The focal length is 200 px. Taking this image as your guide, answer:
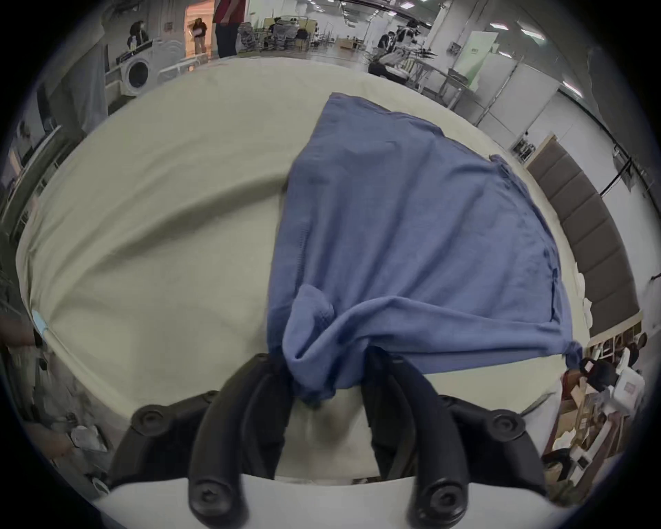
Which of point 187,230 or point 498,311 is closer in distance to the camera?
point 187,230

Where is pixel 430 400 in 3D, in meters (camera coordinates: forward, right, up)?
(0.065, 0.044, -0.059)

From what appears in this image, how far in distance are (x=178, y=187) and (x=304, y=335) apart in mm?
151

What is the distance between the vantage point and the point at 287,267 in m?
0.121

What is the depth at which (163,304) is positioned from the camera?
0.276 ft

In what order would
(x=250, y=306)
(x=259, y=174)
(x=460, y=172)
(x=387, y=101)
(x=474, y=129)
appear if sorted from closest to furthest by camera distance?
1. (x=250, y=306)
2. (x=259, y=174)
3. (x=460, y=172)
4. (x=387, y=101)
5. (x=474, y=129)

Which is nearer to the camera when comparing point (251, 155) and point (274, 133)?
point (251, 155)

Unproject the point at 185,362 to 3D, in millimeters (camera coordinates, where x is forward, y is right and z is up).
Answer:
(78, -78, -53)

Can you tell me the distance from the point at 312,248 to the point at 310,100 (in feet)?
0.898

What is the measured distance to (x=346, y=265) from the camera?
0.146 metres

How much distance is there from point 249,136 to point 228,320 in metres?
0.182

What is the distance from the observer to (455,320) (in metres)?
0.138

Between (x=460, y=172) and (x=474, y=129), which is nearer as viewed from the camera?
(x=460, y=172)

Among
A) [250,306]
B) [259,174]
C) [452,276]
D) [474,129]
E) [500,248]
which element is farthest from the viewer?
[474,129]

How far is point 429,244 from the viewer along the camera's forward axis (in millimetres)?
169

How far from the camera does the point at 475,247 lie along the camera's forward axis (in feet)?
0.622

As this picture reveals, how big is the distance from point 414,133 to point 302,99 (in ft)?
0.661

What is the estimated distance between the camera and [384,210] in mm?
175

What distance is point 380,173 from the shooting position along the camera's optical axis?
0.198 m

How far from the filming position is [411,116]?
32.9cm

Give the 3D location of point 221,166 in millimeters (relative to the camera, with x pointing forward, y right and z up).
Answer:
(138, -94, 85)

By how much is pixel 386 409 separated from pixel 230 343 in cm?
8.5

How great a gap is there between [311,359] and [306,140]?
0.202 meters
